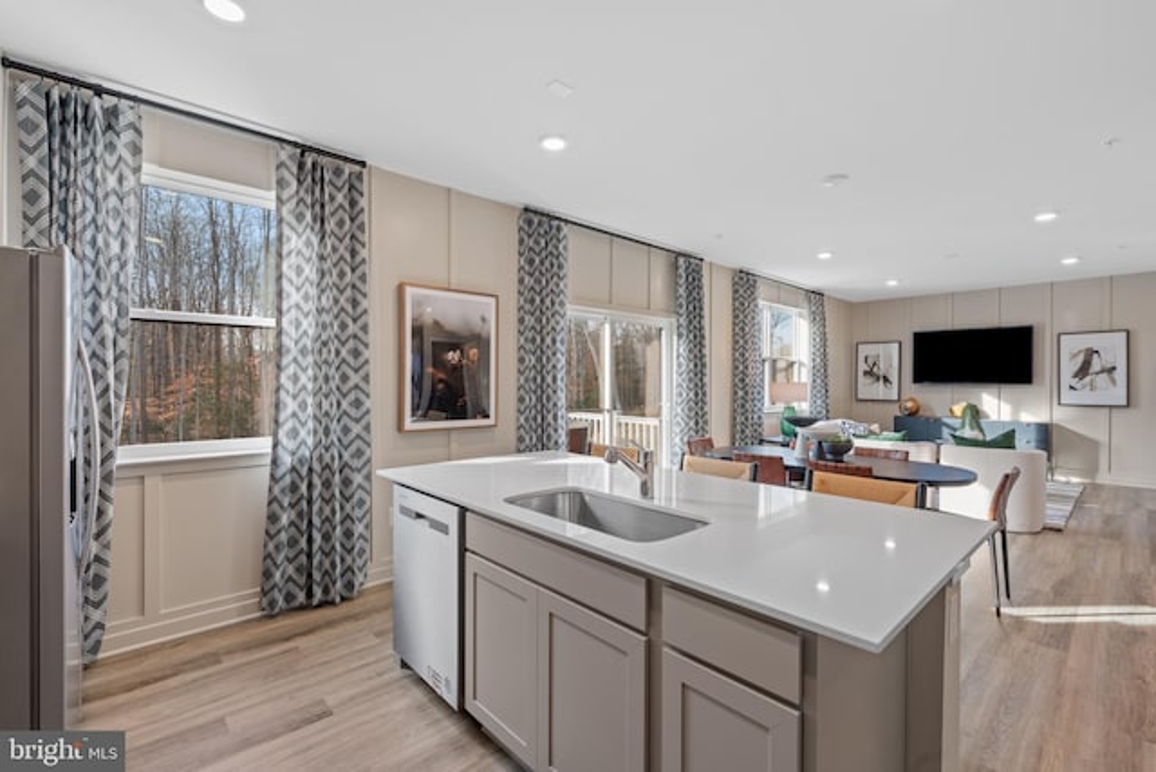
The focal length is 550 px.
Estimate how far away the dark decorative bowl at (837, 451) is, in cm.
384.4
